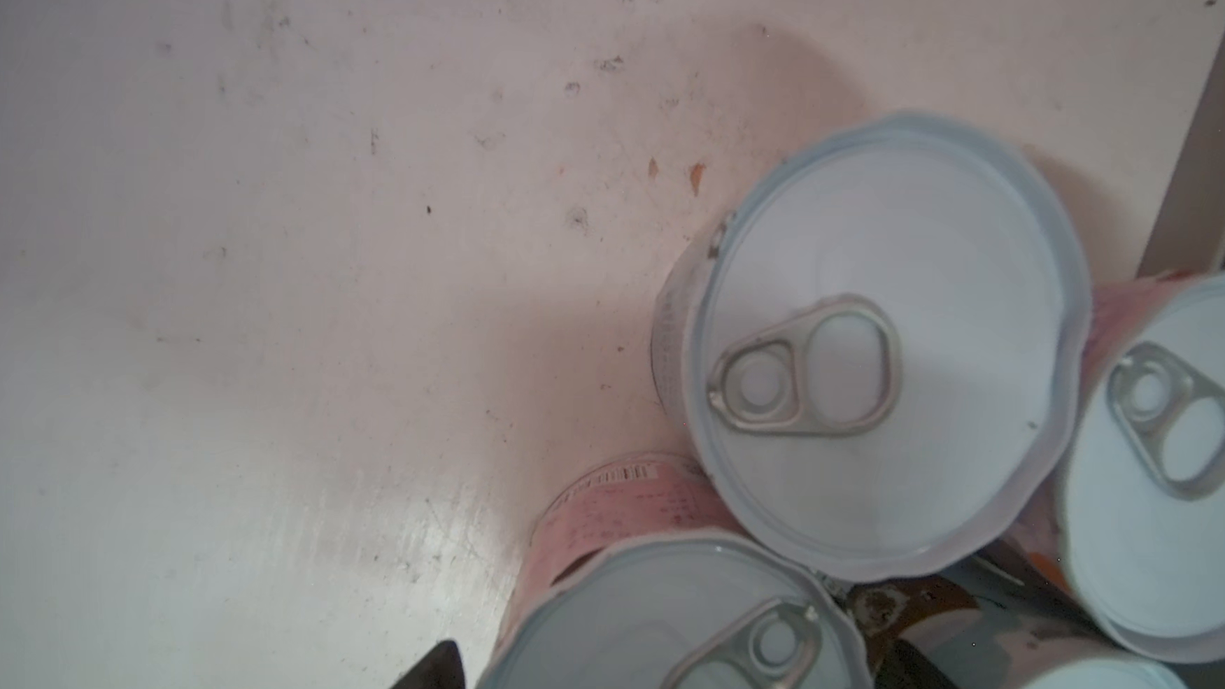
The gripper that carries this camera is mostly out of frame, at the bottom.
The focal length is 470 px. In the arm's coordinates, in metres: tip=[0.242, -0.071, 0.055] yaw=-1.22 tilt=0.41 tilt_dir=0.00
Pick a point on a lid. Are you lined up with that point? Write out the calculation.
Lid: at (889, 334)
Where the gripper would land: (664, 676)
Error right in the image ≈ 0.037 m
Error up in the image ≈ 0.063 m
Image right, in the arm's axes = (cos(yaw), sin(yaw)) = (cos(-1.22), sin(-1.22)) = (0.344, -0.939)
Image up, in the arm's axes = (-sin(yaw), cos(yaw)) = (0.939, 0.344)
Move = error right * image right + error up * image up = 0.037 * (0.344, -0.939) + 0.063 * (0.939, 0.344) = (0.072, -0.013) m
Target = tip + move = (0.242, -0.071) + (0.072, -0.013) = (0.314, -0.084) m
Distance to move = sqrt(0.072^2 + (-0.013)^2) = 0.073 m
Lined up (within 0.02 m)? 0.073 >= 0.02, so no
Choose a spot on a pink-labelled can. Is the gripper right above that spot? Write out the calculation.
Pink-labelled can: at (1178, 524)
Where the gripper would land: (664, 676)
Error right in the image ≈ 0.103 m
Error up in the image ≈ 0.028 m
Image right, in the arm's axes = (cos(yaw), sin(yaw)) = (cos(-1.22), sin(-1.22)) = (0.344, -0.939)
Image up, in the arm's axes = (-sin(yaw), cos(yaw)) = (0.939, 0.344)
Move = error right * image right + error up * image up = 0.103 * (0.344, -0.939) + 0.028 * (0.939, 0.344) = (0.062, -0.087) m
Target = tip + move = (0.242, -0.071) + (0.062, -0.087) = (0.304, -0.158) m
Distance to move = sqrt(0.062^2 + (-0.087)^2) = 0.107 m
Lined up (within 0.02 m)? 0.107 >= 0.02, so no
